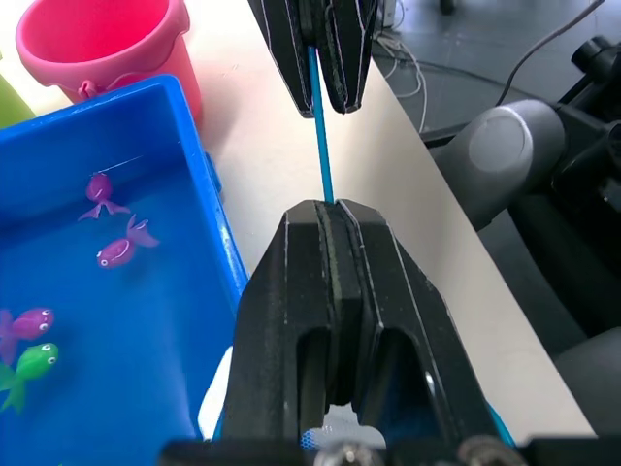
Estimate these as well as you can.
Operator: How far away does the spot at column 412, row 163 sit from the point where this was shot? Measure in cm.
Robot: 30.9 cm
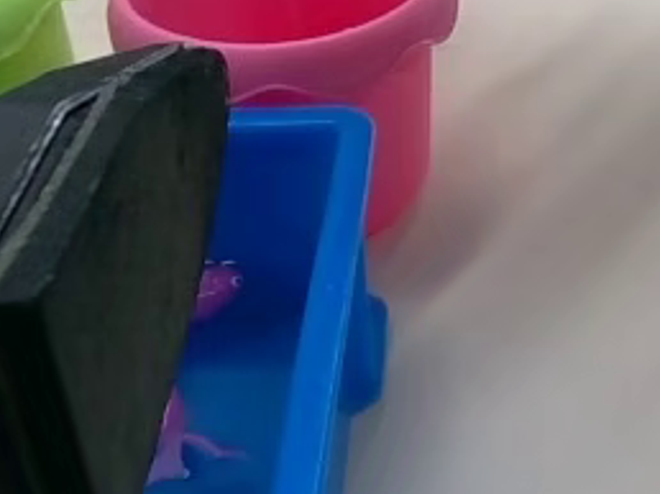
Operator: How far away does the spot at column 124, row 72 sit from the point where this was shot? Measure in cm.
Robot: 8.3 cm
